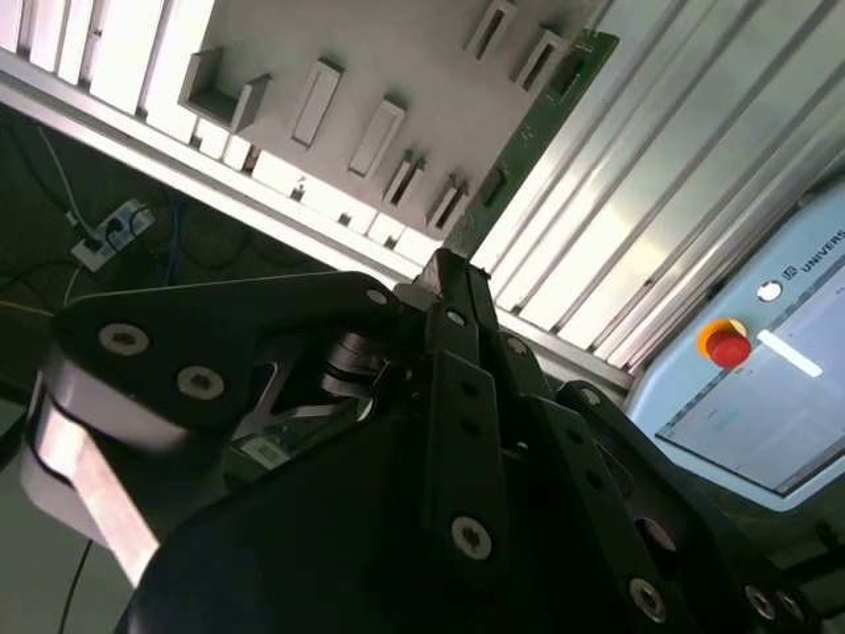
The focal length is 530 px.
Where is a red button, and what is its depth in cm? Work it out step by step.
Location: (729, 349)
Edges: (713, 333), (742, 362)
Span in the image = sqrt((742 - 713)^2 + (362 - 333)^2) = 41 px
Real span: about 3.0 cm
Distance = focal length * real span / span in the image = 530 * 3.0 / 41 = 38.8 cm
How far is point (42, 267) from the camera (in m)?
1.352
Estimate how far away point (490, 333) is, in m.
0.135
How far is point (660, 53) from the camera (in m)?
0.337
